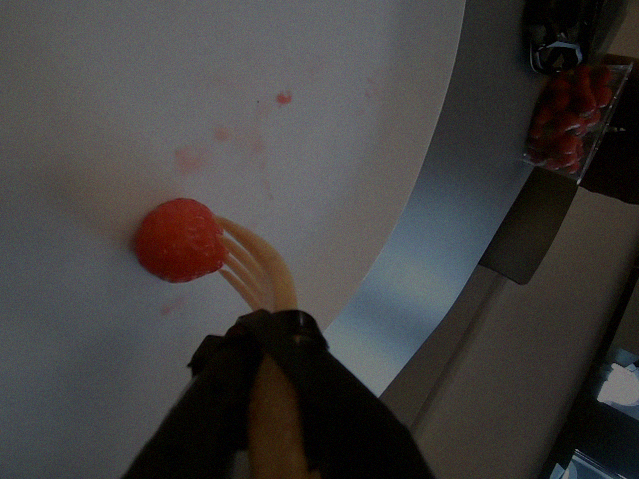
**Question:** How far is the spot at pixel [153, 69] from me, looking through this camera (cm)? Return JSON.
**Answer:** {"estimate_cm": 16.8}

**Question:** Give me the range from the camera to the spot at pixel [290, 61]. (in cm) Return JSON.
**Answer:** {"estimate_cm": 21.6}

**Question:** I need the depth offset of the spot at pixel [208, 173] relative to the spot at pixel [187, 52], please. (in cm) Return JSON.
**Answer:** {"estimate_cm": 2.8}

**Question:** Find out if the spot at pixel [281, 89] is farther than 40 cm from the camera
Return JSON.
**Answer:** {"estimate": false}

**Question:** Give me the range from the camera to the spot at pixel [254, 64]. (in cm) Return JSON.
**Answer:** {"estimate_cm": 20.1}

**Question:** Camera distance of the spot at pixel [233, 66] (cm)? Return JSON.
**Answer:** {"estimate_cm": 19.3}

